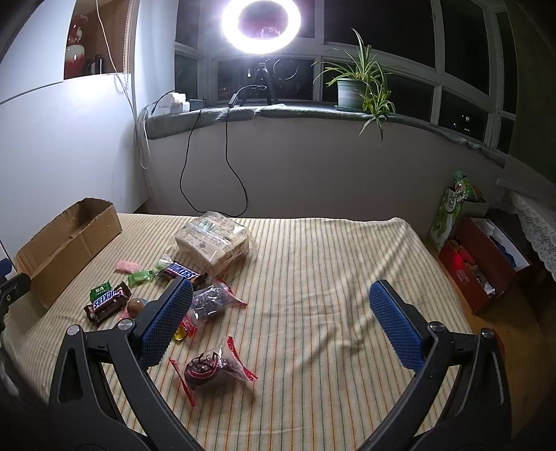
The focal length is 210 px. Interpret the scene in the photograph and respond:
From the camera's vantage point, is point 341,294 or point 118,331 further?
point 341,294

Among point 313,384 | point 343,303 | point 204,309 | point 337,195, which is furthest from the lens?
point 337,195

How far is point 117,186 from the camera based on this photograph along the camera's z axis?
0.568 meters

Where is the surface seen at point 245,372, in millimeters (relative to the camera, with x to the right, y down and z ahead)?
(-30, 137, 153)

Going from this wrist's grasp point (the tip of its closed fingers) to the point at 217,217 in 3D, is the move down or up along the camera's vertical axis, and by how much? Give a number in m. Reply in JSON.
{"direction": "up", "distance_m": 0.039}

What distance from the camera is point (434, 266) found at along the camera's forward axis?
0.268 m

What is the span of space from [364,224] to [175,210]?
67.0cm

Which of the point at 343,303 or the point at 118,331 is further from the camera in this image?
the point at 343,303

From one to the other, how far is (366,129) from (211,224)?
527mm

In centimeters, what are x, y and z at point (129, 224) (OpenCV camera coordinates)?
(-32.0, 1.1, 37.9)

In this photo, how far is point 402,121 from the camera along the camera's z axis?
1.773 feet

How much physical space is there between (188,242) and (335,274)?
0.217m

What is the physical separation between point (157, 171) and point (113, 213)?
1.304 ft

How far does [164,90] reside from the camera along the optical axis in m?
0.712

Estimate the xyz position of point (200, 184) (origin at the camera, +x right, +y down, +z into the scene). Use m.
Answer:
(-0.269, -0.118, 0.695)

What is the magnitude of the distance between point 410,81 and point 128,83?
1.614 m

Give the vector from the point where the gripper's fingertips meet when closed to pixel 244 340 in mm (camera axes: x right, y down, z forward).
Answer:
(-38, 93, 71)

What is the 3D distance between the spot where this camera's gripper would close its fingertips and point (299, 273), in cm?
16.6

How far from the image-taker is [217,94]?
47.26 inches

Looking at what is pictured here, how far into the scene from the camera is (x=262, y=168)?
0.663 metres

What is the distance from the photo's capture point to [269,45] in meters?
0.540

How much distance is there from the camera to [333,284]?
268 millimetres

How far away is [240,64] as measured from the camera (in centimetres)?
111.2

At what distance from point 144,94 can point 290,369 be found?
91.1 cm

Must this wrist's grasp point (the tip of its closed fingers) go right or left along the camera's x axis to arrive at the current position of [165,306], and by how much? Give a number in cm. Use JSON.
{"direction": "left", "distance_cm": 4.9}

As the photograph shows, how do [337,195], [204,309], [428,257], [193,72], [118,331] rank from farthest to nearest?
[193,72] → [337,195] → [428,257] → [204,309] → [118,331]

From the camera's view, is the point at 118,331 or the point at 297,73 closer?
the point at 118,331
